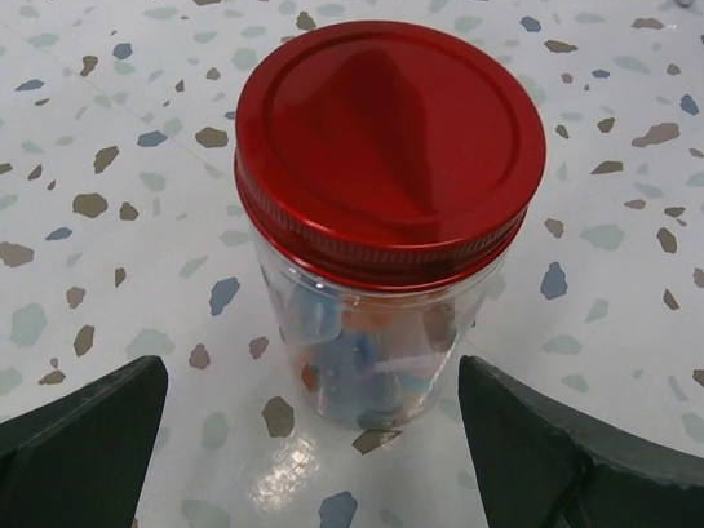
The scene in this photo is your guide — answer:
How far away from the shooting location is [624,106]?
0.283 metres

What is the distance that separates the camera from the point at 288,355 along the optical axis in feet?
0.671

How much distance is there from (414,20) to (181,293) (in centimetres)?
22.8

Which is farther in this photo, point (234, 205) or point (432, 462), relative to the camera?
point (234, 205)

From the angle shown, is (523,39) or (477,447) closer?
(477,447)

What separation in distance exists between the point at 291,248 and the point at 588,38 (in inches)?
11.87

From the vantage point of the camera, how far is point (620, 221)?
0.793 ft

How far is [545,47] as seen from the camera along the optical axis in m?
0.311

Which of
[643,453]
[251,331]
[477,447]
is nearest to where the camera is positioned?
[643,453]

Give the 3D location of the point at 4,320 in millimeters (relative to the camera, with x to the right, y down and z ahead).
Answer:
(-151, 25, 212)

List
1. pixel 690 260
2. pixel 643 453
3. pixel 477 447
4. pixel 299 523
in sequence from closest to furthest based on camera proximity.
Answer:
pixel 643 453 → pixel 477 447 → pixel 299 523 → pixel 690 260

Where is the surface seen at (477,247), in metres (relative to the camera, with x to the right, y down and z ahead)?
(0.022, -0.003, 0.090)

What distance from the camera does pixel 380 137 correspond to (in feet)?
0.324

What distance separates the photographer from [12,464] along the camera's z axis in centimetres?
7.5

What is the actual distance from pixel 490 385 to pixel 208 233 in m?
0.160

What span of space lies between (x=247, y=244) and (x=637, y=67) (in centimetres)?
24.9

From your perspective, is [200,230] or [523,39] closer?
[200,230]

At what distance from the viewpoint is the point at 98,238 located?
0.771 feet

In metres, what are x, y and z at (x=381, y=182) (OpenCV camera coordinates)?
(0.005, -0.015, 0.093)

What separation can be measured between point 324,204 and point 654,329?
0.603 ft

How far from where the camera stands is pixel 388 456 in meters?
0.184

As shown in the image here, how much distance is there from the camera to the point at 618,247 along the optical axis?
0.767ft

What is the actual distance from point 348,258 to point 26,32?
0.340 metres
